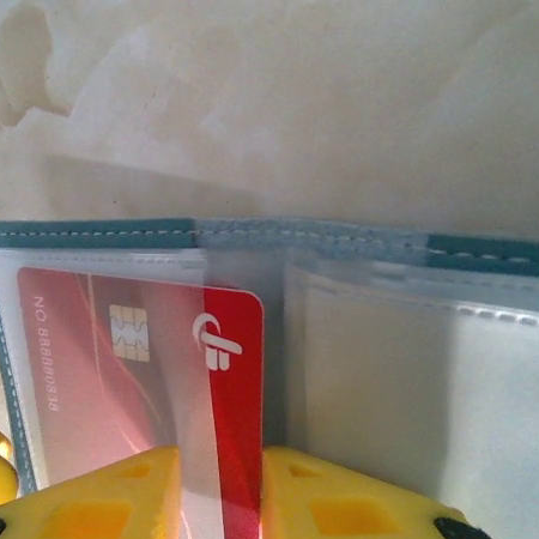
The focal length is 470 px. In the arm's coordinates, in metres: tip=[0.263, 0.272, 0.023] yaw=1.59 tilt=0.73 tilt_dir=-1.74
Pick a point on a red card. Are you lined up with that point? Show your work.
Red card: at (132, 359)
Going straight down, the gripper lands at: (220, 470)
Error right in the image ≈ -0.018 m
Error up in the image ≈ 0.021 m
Image right, in the arm's axes = (cos(yaw), sin(yaw)) = (cos(1.59), sin(1.59)) = (-0.019, 1.000)
Image up, in the arm's axes = (-sin(yaw), cos(yaw)) = (-1.000, -0.019)
Move = error right · image right + error up · image up = -0.018 · (-0.019, 1.000) + 0.021 · (-1.000, -0.019) = (-0.021, -0.018) m
Target = tip + move = (0.263, 0.272) + (-0.021, -0.018) = (0.242, 0.254) m
Length of the move = √((-0.021)² + (-0.018)²) = 0.028 m
Lined up (within 0.02 m)? 0.028 ≥ 0.02, so no
